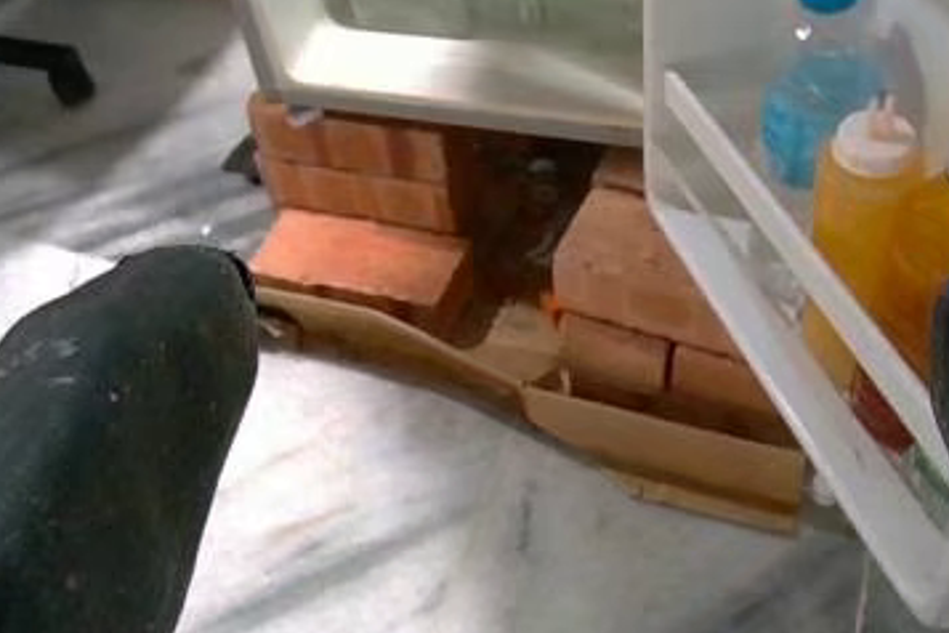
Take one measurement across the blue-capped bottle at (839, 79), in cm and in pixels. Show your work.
Real size ≈ 5.1 cm
Opposite edges: (787, 64), (881, 91)
Size in pixels = √((881 − 787)² + (91 − 64)²) = 98 px
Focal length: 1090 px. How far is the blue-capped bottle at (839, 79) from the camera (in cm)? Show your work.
Distance from the camera = focal length × real size ÷ size in pixels = 1090 × 5.1 ÷ 98 = 56.7 cm
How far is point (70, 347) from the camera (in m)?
0.07
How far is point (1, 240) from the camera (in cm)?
117.6
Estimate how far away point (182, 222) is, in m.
1.16
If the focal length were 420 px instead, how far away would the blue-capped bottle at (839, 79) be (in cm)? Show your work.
Distance from the camera = focal length × real size ÷ size in pixels = 420 × 5.1 ÷ 98 = 21.9 cm
